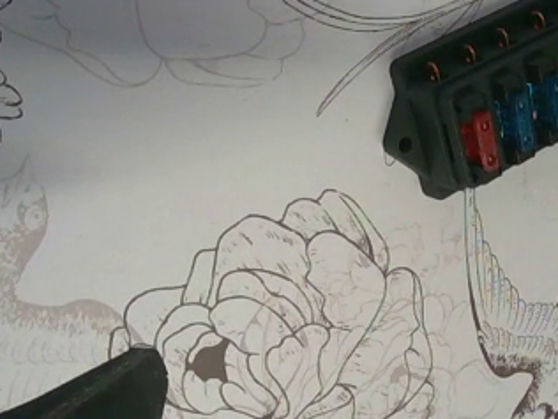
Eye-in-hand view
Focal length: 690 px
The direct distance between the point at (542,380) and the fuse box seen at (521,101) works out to 15.7 cm.
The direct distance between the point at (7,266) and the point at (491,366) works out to 20.0 cm.
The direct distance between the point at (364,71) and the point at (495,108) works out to 4.5 cm.
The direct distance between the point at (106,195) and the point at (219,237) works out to 3.7 cm.
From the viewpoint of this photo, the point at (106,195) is 20.8 cm away.
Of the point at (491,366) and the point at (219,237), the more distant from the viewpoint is the point at (491,366).
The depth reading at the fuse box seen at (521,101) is 21.8 cm.
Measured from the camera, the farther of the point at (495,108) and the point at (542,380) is the point at (542,380).
